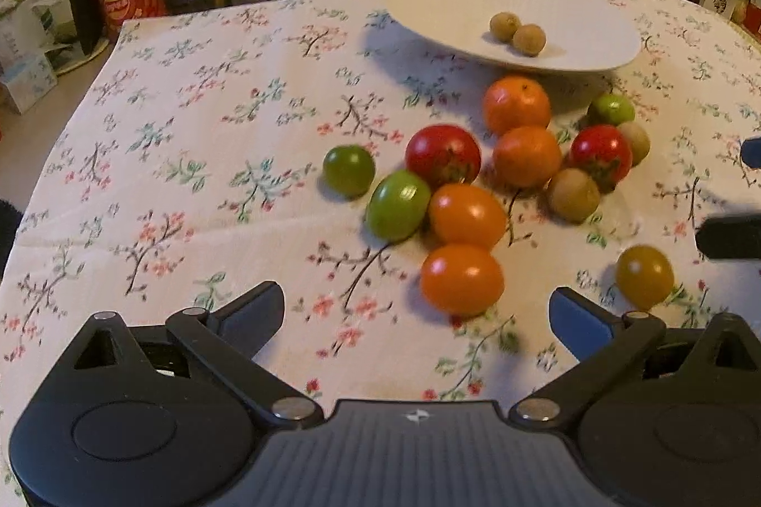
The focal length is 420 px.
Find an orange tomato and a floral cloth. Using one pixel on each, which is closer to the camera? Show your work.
Orange tomato: pixel (461, 280), depth ≈ 16.5 cm
Floral cloth: pixel (180, 190), depth ≈ 22.1 cm
Comparison: 16.5 < 22.1
Answer: orange tomato
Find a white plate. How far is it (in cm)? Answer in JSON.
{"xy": [449, 1], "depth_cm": 34.4}
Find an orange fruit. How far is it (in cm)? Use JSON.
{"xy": [514, 102], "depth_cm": 23.2}
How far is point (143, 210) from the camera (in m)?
0.209
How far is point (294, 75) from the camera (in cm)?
29.4
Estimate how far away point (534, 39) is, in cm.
30.1
